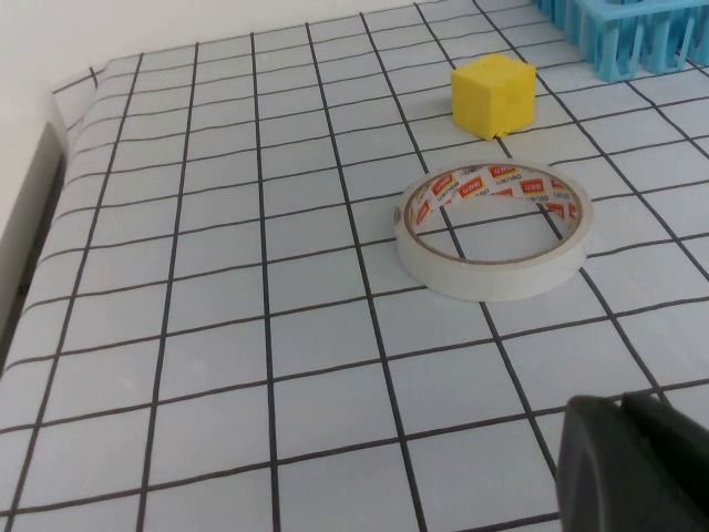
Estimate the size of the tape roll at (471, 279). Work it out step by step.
True size ~ 9.2 cm
Opposite edges: (394, 229), (589, 229)
Size in the image = 589 - 394 = 195 px
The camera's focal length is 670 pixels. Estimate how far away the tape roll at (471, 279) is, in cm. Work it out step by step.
Distance from the camera = focal length * true size / size in the image = 670 * 9.2 / 195 = 31.6 cm
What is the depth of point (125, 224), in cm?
40.7
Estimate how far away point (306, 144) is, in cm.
45.6
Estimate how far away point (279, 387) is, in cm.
29.0
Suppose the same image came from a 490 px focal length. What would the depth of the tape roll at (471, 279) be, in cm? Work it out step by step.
Distance from the camera = focal length * true size / size in the image = 490 * 9.2 / 195 = 23.1 cm
